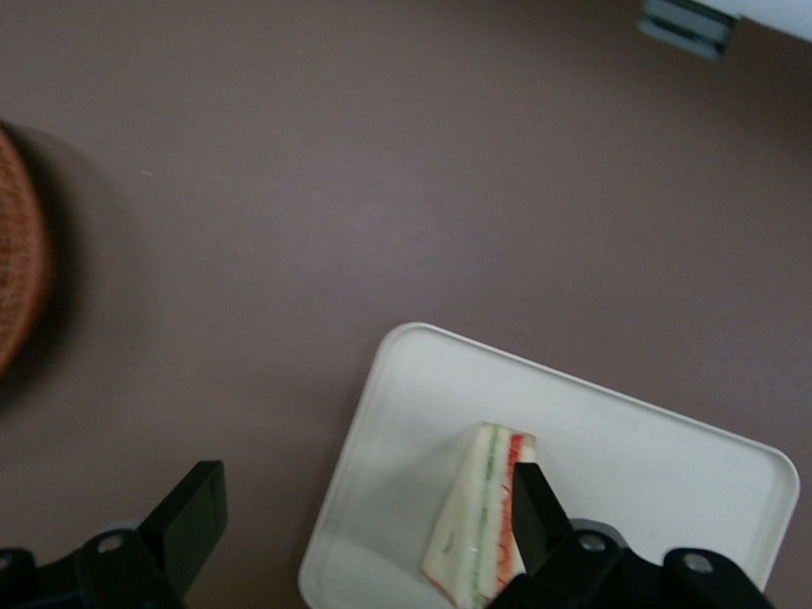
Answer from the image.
[INFO] fingertip line-up move for the tray at (669, 478): Right: 9.4 in and down: 5.3 in
[INFO] fingertip plane to the reddish-brown wicker basket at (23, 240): 8.6 in
[INFO] EE vertical move in image to aim at the reddish-brown wicker basket: Up
